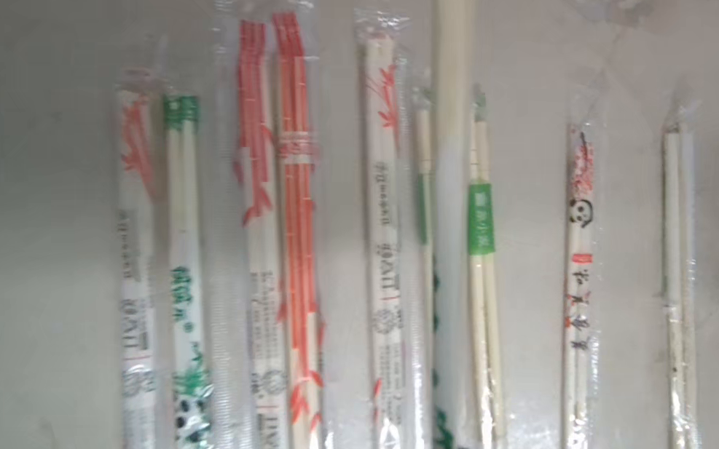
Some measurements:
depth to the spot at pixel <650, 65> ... 19.2 centimeters
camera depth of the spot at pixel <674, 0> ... 19.1 centimeters
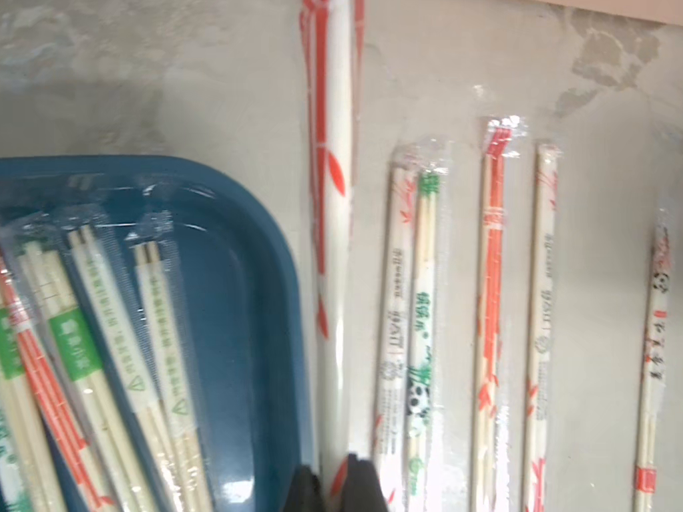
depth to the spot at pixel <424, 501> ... 24.4 centimeters
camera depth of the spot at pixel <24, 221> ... 19.1 centimeters
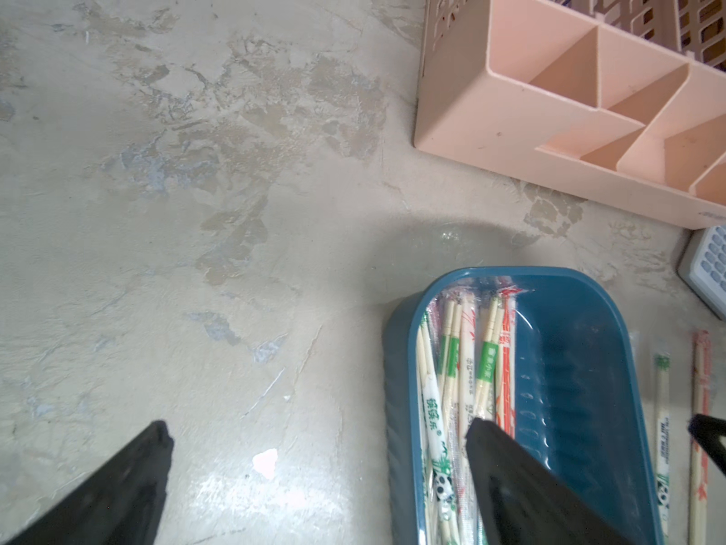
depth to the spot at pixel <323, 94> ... 25.7 centimeters
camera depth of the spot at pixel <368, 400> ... 23.4 centimeters
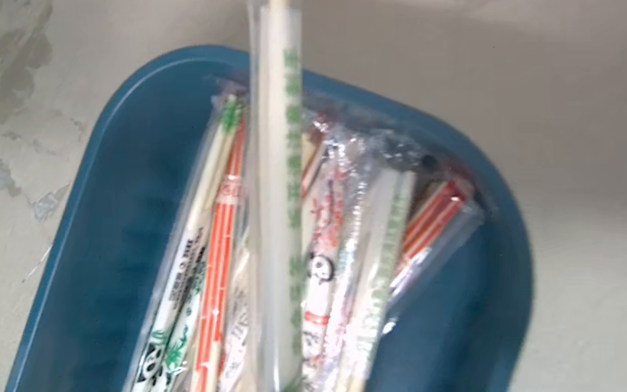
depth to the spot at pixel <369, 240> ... 20.1 centimeters
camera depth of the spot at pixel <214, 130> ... 23.4 centimeters
